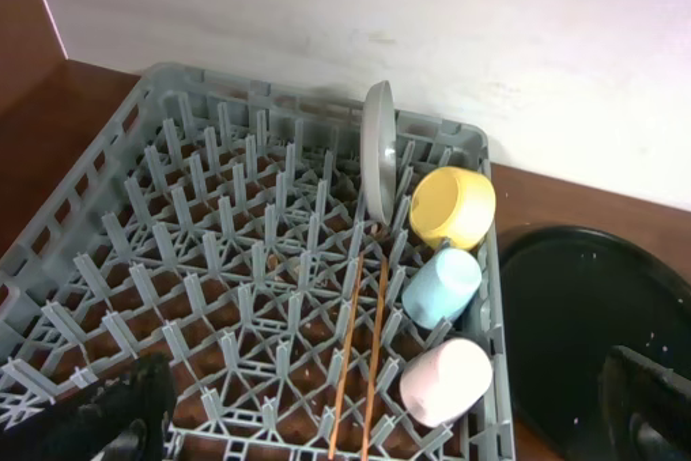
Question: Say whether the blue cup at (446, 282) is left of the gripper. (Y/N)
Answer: N

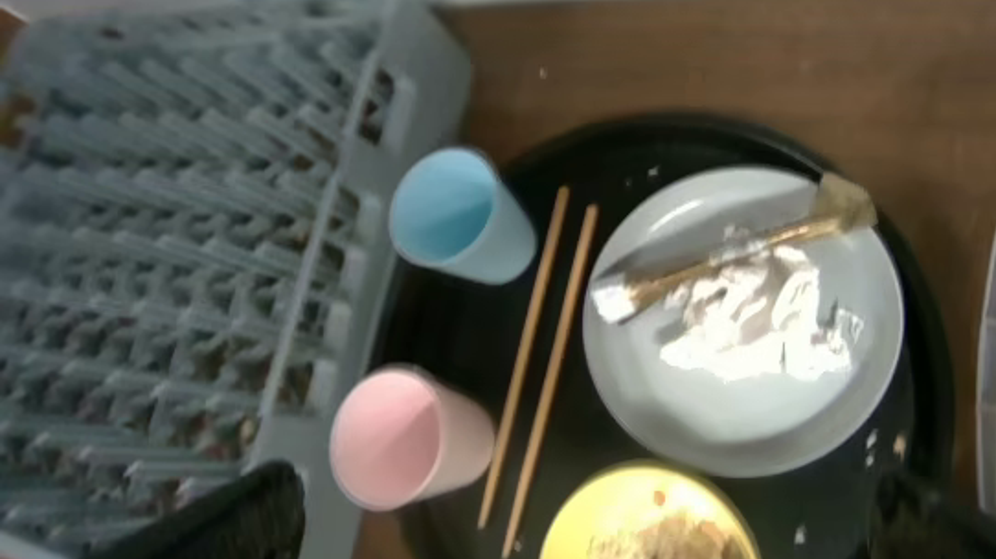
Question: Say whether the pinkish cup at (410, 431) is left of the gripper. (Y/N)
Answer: Y

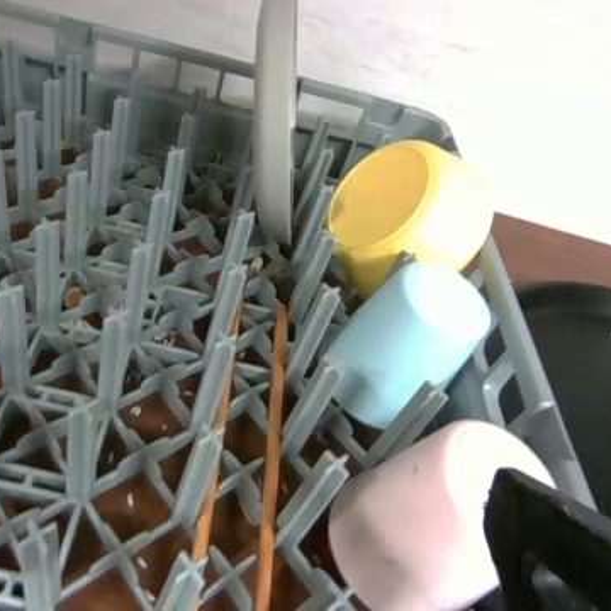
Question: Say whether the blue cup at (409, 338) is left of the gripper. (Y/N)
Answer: N

